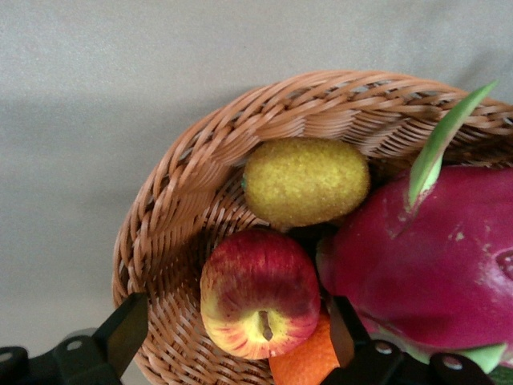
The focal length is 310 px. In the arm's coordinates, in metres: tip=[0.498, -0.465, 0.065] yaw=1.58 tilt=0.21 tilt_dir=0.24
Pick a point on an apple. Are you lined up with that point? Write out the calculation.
Apple: pixel (259, 284)
Spot straight below the gripper: (239, 313)
Offset right in the image ≈ 0.010 m
Offset up in the image ≈ 0.021 m
Image right, in the arm's axes = (cos(yaw), sin(yaw)) = (cos(1.58), sin(1.58)) = (-0.009, 1.000)
Image up, in the arm's axes = (-sin(yaw), cos(yaw)) = (-1.000, -0.009)
Move = offset right · image right + offset up · image up = 0.010 · (-0.009, 1.000) + 0.021 · (-1.000, -0.009) = (-0.021, 0.010) m
Goal = tip + move = (0.498, -0.465) + (-0.021, 0.010) = (0.477, -0.455) m
Distance to move = √((-0.021)² + 0.010²) = 0.023 m
Lined up (within 0.02 m)? 0.023 ≥ 0.02, so no
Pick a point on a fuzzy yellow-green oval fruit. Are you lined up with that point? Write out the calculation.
Fuzzy yellow-green oval fruit: pixel (301, 180)
Spot straight below the gripper: (239, 313)
Offset right in the image ≈ 0.031 m
Offset up in the image ≈ 0.072 m
Image right, in the arm's axes = (cos(yaw), sin(yaw)) = (cos(1.58), sin(1.58)) = (-0.009, 1.000)
Image up, in the arm's axes = (-sin(yaw), cos(yaw)) = (-1.000, -0.009)
Move = offset right · image right + offset up · image up = 0.031 · (-0.009, 1.000) + 0.072 · (-1.000, -0.009) = (-0.072, 0.030) m
Goal = tip + move = (0.498, -0.465) + (-0.072, 0.030) = (0.426, -0.435) m
Distance to move = √((-0.072)² + 0.030²) = 0.078 m
Lined up (within 0.02 m)? 0.078 ≥ 0.02, so no
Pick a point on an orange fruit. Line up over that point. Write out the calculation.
Orange fruit: pixel (305, 365)
Spot straight below the gripper: (239, 313)
Offset right in the image ≈ 0.037 m
Offset up in the image ≈ -0.038 m
Image right, in the arm's axes = (cos(yaw), sin(yaw)) = (cos(1.58), sin(1.58)) = (-0.009, 1.000)
Image up, in the arm's axes = (-sin(yaw), cos(yaw)) = (-1.000, -0.009)
Move = offset right · image right + offset up · image up = 0.037 · (-0.009, 1.000) + (-0.038) · (-1.000, -0.009) = (0.038, 0.037) m
Goal = tip + move = (0.498, -0.465) + (0.038, 0.037) = (0.536, -0.428) m
Distance to move = √(0.038² + 0.037²) = 0.053 m
Lined up already (within 0.02 m)? 0.053 ≥ 0.02, so no
